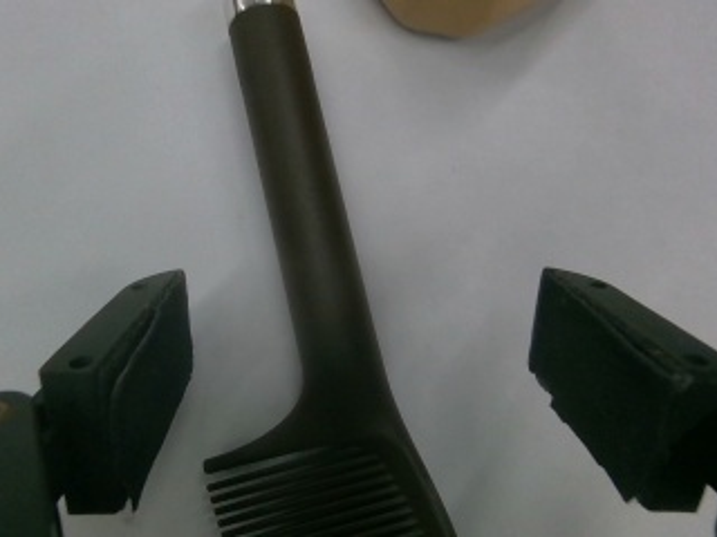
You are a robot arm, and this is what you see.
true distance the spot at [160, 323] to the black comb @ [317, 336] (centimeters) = 4.1
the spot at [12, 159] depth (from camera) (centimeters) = 11.4
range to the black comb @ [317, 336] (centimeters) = 11.0
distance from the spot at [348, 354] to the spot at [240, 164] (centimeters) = 5.9
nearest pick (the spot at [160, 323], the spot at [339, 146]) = spot at [160, 323]
